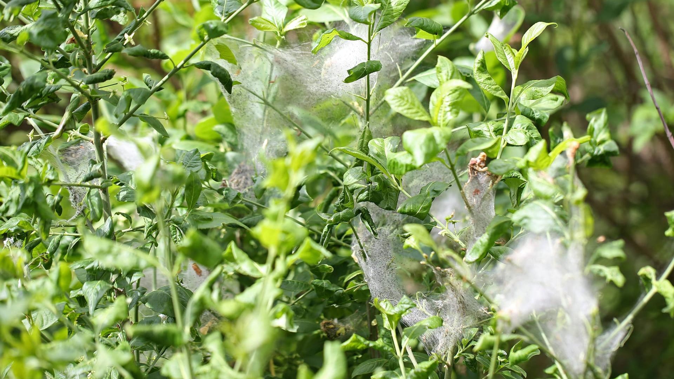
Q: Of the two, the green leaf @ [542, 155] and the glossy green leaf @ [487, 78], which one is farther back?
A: The glossy green leaf
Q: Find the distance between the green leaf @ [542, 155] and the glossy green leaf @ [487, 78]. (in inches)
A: 4.9 inches
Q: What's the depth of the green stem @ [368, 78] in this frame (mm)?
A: 718 millimetres
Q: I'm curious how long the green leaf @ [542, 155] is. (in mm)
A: 53 millimetres
